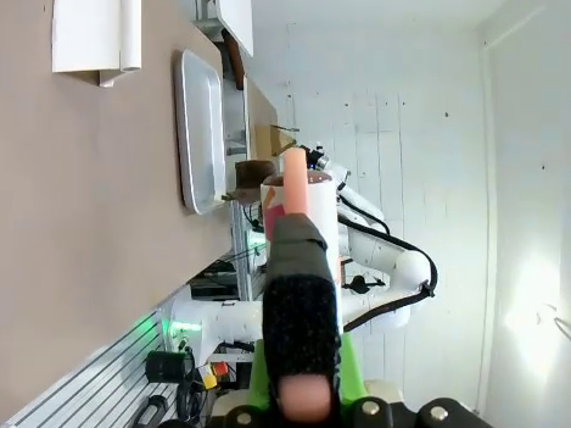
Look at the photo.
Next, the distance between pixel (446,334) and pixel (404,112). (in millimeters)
2089mm

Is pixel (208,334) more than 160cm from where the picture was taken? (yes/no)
no

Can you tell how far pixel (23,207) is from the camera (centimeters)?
40.4cm

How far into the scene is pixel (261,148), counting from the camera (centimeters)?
232.5cm

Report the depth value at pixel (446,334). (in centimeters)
381.6cm

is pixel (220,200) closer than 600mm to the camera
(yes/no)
no

